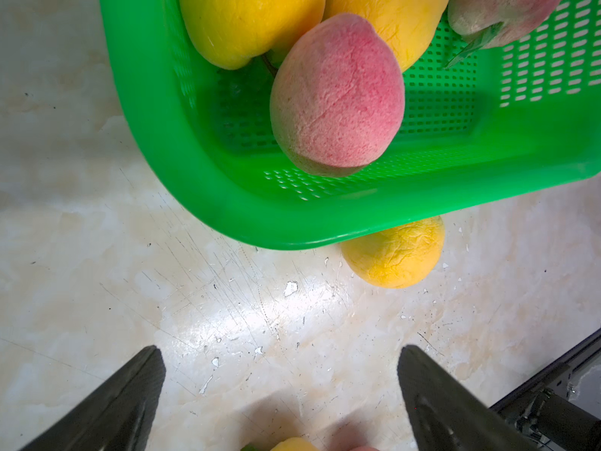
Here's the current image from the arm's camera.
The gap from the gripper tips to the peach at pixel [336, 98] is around 0.105 m.
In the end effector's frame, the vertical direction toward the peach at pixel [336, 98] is up.
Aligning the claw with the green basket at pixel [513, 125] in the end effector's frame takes 0.244 m right and 0.051 m up.
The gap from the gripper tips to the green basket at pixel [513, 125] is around 0.327 m.
